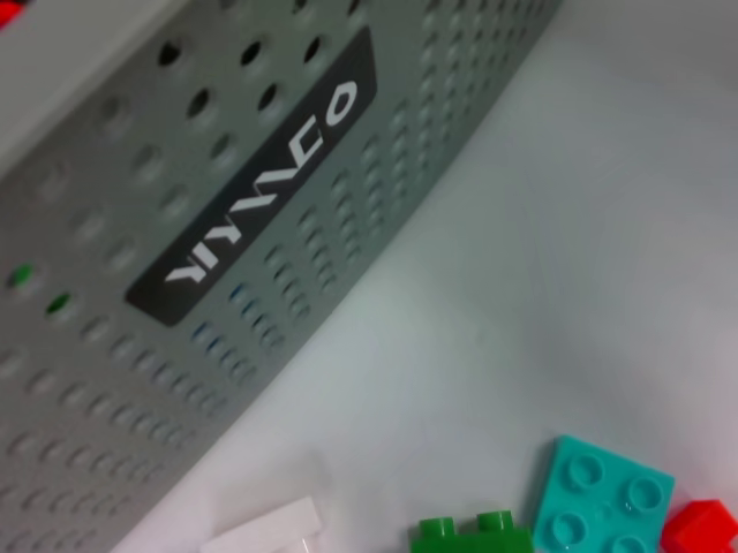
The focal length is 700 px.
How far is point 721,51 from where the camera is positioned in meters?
0.235

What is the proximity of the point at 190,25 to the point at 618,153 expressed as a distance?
0.179 meters

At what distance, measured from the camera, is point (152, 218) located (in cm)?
9.6

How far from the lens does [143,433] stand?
0.143m

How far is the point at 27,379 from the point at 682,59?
8.77 inches

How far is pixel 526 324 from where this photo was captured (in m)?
0.211

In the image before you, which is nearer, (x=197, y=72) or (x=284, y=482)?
(x=197, y=72)

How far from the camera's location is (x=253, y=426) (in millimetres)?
205

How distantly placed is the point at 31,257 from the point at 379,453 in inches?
5.41

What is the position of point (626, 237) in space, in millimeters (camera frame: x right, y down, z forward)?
(82, -13, 218)

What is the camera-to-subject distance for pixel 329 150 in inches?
5.05

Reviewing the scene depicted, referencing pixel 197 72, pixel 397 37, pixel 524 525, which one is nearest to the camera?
pixel 197 72

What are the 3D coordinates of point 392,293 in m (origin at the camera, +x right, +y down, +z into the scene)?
(0.010, 0.004, 0.216)

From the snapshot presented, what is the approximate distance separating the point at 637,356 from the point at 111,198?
0.167m

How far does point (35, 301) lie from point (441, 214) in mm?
152

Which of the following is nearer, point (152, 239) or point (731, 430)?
point (152, 239)

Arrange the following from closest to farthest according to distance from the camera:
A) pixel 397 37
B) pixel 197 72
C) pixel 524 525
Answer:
1. pixel 197 72
2. pixel 397 37
3. pixel 524 525

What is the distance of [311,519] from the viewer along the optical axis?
0.186 m

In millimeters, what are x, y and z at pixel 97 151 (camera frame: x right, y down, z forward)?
(-30, -15, 80)

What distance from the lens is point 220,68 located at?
88mm

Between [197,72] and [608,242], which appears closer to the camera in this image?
[197,72]

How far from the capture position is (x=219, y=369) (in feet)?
0.502

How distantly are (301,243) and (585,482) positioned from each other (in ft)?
0.339
